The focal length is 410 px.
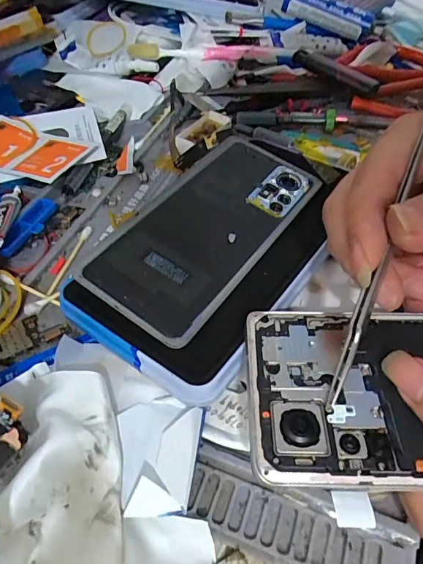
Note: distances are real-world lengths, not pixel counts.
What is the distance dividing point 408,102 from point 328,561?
37.5 cm

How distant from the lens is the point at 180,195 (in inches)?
10.01

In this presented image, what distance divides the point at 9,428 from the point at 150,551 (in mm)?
70

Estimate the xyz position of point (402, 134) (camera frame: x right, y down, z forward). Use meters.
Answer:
(0.085, -0.066, 0.185)

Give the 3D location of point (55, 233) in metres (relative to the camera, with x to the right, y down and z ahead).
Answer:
(-0.101, -0.032, 0.268)

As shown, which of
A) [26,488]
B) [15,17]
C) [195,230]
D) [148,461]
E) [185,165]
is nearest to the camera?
[26,488]

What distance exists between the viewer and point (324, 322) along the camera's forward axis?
18.5cm

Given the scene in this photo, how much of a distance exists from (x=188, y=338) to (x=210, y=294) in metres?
0.03

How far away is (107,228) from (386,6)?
407 mm

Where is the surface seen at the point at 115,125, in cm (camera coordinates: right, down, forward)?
(-7.7, -12.6, 33.2)

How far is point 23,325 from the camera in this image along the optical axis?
0.22 metres

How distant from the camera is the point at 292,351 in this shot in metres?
0.18

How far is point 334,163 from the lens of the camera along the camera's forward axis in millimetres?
283

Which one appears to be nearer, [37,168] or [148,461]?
[148,461]

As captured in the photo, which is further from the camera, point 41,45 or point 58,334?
point 41,45

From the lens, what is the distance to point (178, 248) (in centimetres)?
23.0

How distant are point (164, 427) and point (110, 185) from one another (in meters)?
0.19

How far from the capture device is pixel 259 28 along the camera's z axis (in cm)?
42.8

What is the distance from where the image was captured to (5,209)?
257mm

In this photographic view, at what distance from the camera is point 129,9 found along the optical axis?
43.5 cm

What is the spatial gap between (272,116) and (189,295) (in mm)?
211

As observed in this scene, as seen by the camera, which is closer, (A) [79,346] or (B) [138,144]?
(A) [79,346]

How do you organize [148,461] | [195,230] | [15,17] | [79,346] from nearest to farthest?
[148,461] < [79,346] < [195,230] < [15,17]
